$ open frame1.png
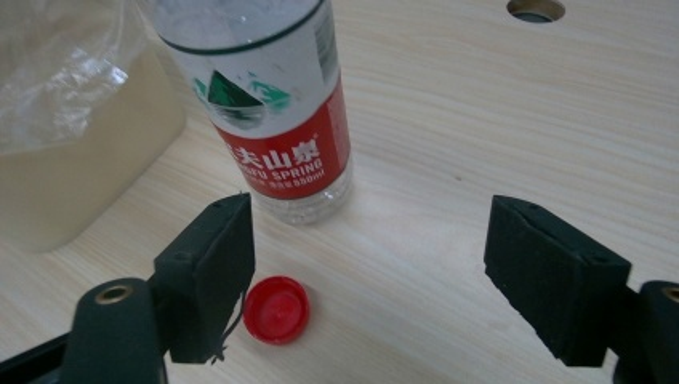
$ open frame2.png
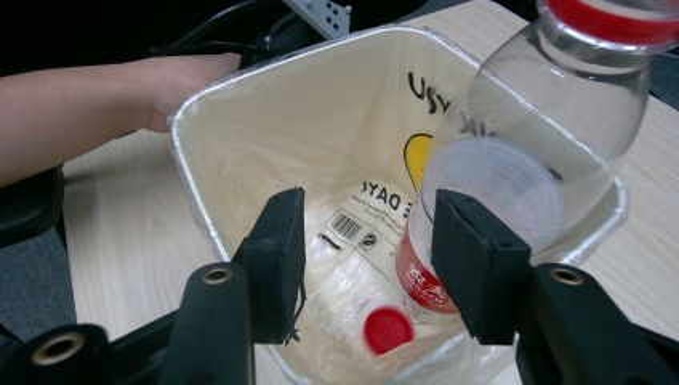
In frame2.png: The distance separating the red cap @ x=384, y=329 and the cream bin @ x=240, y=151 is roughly one hundred fifty-two millimetres.
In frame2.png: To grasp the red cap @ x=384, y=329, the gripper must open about thirty-one millimetres.
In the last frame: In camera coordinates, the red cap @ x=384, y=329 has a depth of two hundred thirty-eight millimetres.
